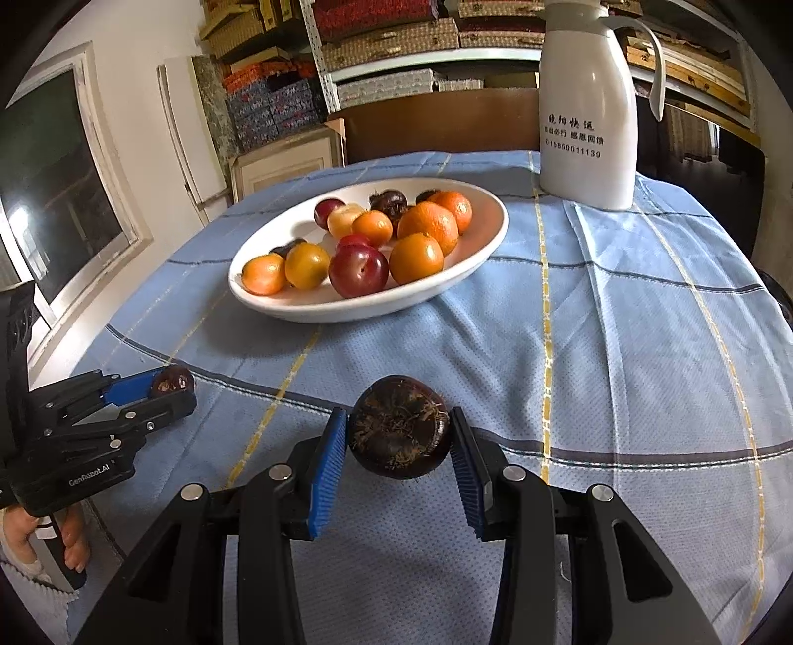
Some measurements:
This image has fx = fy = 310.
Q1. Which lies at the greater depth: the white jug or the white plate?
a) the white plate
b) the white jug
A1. b) the white jug

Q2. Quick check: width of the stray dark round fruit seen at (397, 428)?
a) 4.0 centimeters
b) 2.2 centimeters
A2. a) 4.0 centimeters

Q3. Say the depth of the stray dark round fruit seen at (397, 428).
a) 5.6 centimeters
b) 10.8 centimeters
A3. b) 10.8 centimeters

